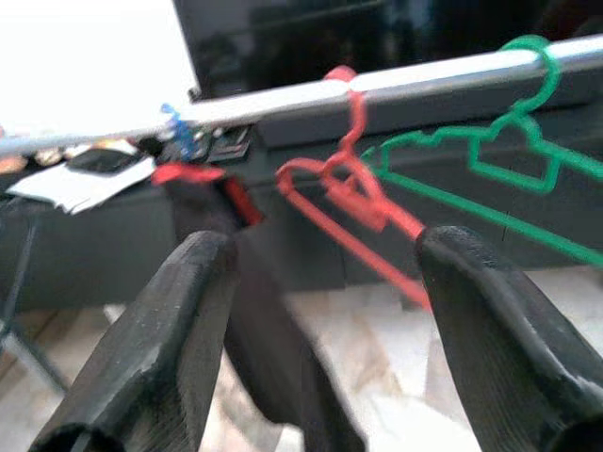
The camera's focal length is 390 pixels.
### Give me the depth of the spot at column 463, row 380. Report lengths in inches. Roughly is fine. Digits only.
3

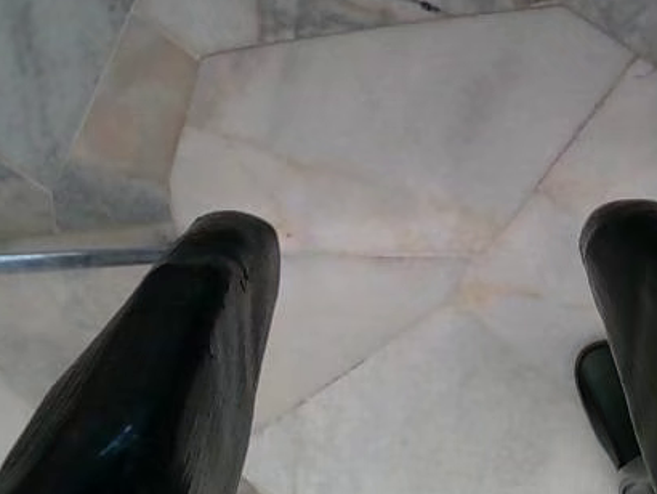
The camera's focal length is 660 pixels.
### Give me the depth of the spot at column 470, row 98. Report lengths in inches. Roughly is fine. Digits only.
26

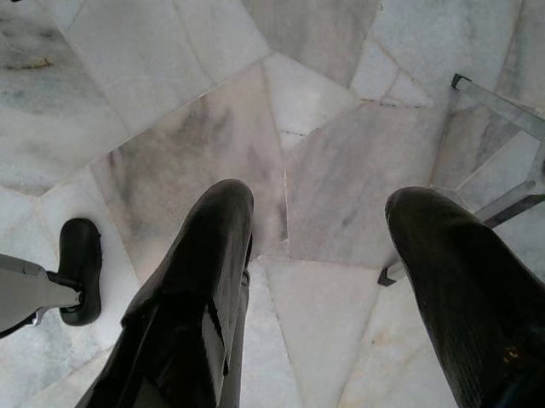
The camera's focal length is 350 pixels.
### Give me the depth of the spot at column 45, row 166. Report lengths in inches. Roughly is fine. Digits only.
25

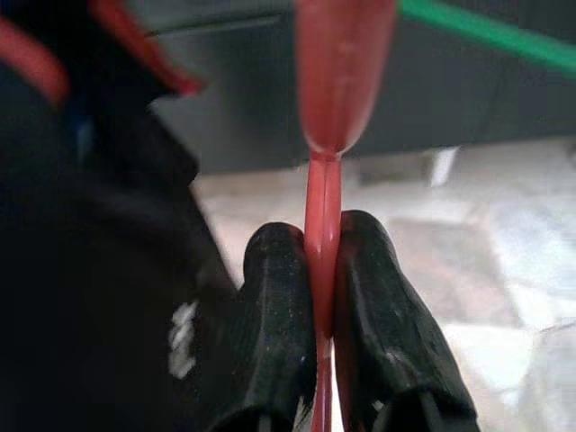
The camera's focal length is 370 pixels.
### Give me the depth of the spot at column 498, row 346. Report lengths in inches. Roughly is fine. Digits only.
30

